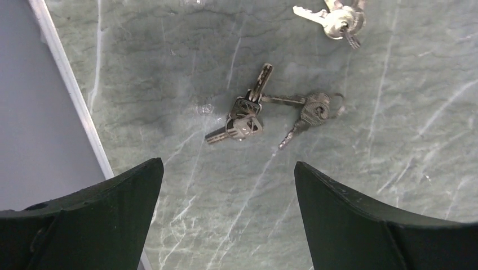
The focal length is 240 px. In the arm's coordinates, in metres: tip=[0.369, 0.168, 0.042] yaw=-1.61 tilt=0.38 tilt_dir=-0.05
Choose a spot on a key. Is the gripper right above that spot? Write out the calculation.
Key: pixel (241, 127)
Going straight down, the gripper lands at: (229, 142)
Gap right in the image: about 0.008 m
Gap up in the image: about 0.014 m
Image right, in the arm's axes = (cos(yaw), sin(yaw)) = (cos(-1.61), sin(-1.61)) = (-0.039, -0.999)
Image up, in the arm's axes = (-sin(yaw), cos(yaw)) = (0.999, -0.039)
Move = gap right * image right + gap up * image up = 0.008 * (-0.039, -0.999) + 0.014 * (0.999, -0.039) = (0.014, -0.009) m
Target = tip + move = (0.369, 0.168) + (0.014, -0.009) = (0.383, 0.159) m
Length of the move = sqrt(0.014^2 + (-0.009)^2) = 0.017 m
Lined up (within 0.02 m)? 0.017 < 0.02, so yes
